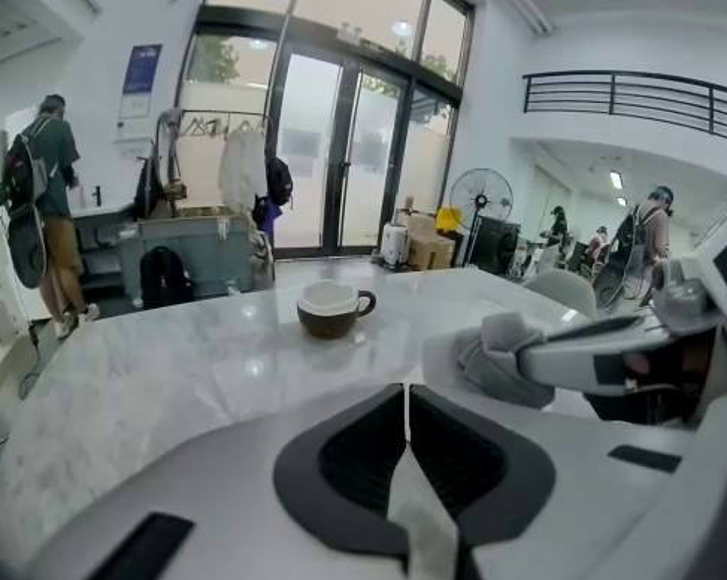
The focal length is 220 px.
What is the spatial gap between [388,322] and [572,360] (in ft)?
1.083

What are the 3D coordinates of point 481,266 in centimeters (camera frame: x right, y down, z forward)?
(178.4, -35.6, 311.3)

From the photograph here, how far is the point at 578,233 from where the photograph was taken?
11.887ft

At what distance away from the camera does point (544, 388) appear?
121 millimetres

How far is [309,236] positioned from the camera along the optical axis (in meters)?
2.685

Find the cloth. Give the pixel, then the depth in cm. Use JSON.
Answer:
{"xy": [505, 349], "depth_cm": 14.9}

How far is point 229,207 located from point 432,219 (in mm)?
2410

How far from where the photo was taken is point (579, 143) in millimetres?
2021

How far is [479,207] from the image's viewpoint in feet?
7.932

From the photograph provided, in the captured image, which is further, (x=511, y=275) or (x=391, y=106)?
(x=511, y=275)

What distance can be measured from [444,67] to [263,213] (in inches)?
126.84

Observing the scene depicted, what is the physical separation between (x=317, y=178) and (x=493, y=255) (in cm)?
262.2

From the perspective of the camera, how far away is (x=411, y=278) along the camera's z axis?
2.057ft

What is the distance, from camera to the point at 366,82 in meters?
2.061

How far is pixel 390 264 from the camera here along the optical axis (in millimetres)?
2671

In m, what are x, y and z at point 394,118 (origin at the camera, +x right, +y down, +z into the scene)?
(0.325, -2.180, 2.402)

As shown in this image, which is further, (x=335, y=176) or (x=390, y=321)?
(x=335, y=176)

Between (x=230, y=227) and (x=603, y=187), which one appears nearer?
(x=230, y=227)
